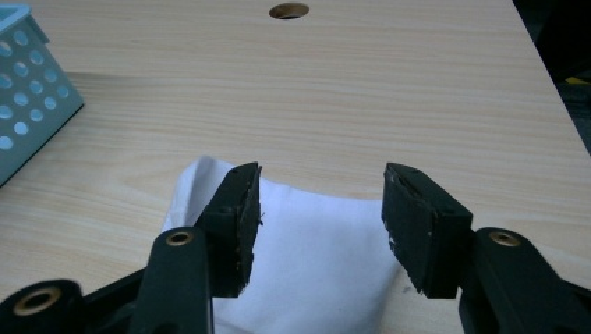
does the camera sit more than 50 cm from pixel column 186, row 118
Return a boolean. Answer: False
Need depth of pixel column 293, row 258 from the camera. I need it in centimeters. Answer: 16.5 cm
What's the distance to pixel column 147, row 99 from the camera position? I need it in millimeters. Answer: 273 mm
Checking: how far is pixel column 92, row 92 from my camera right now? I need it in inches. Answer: 11.4 in
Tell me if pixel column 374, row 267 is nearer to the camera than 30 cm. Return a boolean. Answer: True
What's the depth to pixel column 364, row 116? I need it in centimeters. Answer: 23.5 cm
